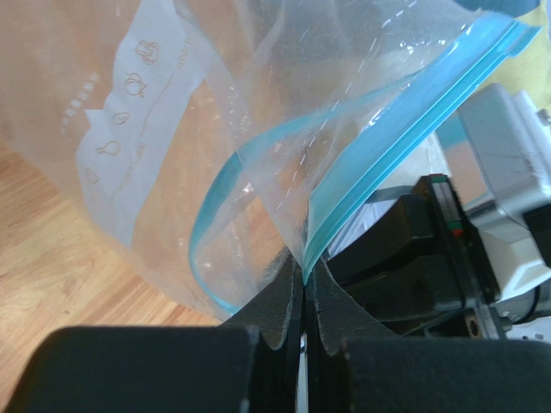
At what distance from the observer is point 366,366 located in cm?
3.1

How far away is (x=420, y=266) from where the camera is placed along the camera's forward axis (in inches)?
5.79

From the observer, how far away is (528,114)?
10.6 centimetres

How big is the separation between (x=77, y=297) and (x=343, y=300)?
0.956 feet

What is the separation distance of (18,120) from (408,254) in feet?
0.924

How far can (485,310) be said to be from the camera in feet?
0.464

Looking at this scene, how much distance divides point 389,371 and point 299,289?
0.234 ft

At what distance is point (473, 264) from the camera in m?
0.149

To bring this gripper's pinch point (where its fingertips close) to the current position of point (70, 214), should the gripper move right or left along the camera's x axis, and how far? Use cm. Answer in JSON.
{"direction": "left", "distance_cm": 17.4}

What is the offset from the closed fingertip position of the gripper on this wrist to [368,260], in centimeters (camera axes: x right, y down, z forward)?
(3.3, 0.6, 2.8)

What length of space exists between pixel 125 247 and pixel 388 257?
25.6 cm

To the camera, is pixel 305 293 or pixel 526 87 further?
pixel 526 87

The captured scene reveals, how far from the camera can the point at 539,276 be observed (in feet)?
0.417

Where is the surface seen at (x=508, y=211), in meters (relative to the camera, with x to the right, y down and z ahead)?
(0.065, 0.001, 0.099)

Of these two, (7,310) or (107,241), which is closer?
(7,310)

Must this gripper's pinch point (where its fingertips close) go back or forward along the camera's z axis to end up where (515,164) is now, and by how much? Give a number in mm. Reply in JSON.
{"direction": "back", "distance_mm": 51}

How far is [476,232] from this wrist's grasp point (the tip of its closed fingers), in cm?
7.4

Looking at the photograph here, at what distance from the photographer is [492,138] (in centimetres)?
10.4

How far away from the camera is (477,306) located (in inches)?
5.55

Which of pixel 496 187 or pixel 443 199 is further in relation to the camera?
pixel 443 199

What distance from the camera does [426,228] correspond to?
0.507 feet

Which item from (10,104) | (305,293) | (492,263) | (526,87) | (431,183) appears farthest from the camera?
(526,87)

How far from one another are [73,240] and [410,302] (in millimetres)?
273

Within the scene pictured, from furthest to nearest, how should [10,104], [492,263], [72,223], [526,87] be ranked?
1. [526,87]
2. [72,223]
3. [10,104]
4. [492,263]

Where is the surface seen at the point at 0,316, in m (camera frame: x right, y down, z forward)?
(-0.192, 0.077, 0.275)

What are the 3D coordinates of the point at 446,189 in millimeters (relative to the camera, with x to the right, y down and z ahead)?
(78, -8, 164)

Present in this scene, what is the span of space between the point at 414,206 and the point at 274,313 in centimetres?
10.0
